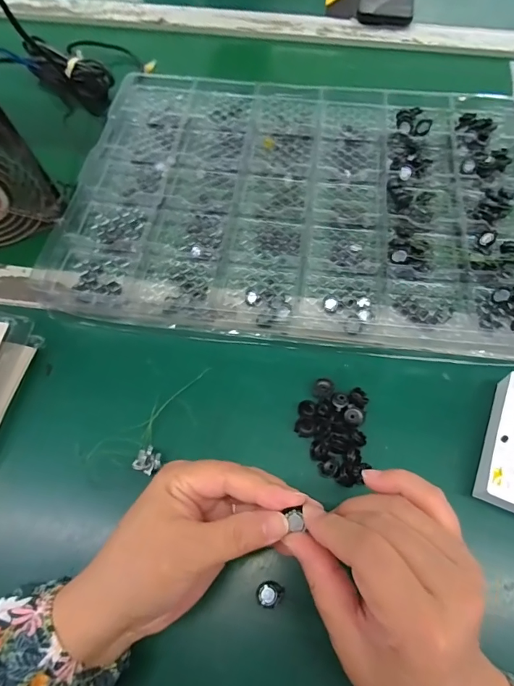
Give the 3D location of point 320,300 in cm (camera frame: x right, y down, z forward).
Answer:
(5.6, -3.6, 36.0)

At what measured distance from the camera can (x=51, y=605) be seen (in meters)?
0.21

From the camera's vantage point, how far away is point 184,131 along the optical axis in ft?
1.54

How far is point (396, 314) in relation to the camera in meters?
0.34

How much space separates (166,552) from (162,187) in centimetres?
35.0

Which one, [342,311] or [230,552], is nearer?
[230,552]

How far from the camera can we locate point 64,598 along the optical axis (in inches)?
8.41

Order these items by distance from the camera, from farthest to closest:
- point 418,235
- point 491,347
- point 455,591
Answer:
point 418,235, point 491,347, point 455,591

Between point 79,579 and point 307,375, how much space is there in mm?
208

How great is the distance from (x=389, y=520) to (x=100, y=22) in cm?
74.8

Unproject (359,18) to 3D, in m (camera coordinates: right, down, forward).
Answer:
(0.142, -0.439, 0.582)

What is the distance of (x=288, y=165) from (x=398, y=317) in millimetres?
217

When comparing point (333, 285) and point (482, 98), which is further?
point (482, 98)

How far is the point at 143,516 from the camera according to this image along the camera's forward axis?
0.705 feet

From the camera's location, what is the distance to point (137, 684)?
263mm

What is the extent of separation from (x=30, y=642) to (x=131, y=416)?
0.519 ft

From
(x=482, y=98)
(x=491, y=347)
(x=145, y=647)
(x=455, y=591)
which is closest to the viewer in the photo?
(x=455, y=591)

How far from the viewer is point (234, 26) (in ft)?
1.96

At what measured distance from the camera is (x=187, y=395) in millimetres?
341

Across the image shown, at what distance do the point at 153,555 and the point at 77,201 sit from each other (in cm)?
33.6

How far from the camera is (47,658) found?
202mm

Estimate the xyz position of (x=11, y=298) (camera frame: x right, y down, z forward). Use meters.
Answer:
(-0.224, -0.040, 0.408)

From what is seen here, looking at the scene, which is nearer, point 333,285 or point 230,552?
point 230,552
